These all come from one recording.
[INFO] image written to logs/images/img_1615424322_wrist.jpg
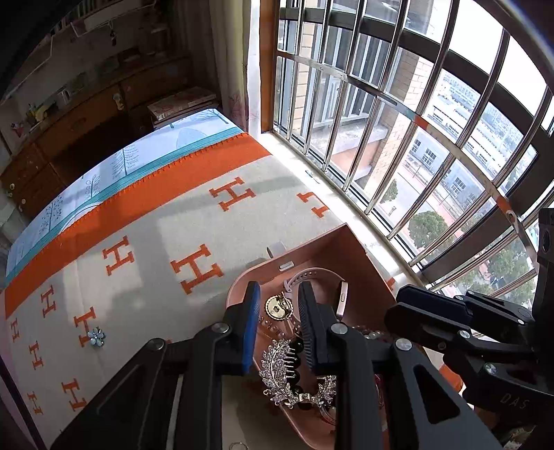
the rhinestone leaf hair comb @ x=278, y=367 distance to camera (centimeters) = 13.5
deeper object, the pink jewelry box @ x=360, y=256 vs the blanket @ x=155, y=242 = blanket
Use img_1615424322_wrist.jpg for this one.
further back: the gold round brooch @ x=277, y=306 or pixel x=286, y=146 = pixel x=286, y=146
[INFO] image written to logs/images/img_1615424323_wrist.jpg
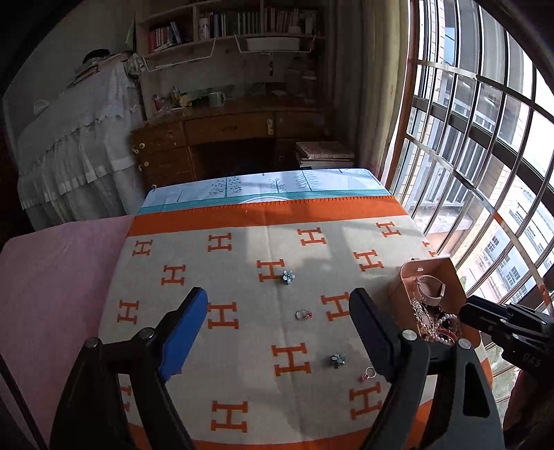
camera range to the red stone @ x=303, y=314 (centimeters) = 29.1
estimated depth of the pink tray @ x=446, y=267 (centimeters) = 29.1
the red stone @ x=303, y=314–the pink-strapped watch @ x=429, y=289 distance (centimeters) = 23.7
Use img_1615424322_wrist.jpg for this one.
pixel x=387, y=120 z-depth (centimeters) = 44.0
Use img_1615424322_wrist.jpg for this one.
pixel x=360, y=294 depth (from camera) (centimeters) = 19.7
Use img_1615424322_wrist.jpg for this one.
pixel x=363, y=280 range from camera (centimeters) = 19.0
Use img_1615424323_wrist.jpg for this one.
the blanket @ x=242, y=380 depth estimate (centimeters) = 22.3
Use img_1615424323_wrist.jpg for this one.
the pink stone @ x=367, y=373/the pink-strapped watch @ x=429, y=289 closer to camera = pink stone
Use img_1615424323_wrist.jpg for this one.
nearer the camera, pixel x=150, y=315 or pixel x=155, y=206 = pixel x=150, y=315
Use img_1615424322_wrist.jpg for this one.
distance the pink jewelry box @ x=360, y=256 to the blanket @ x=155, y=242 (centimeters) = 22.7
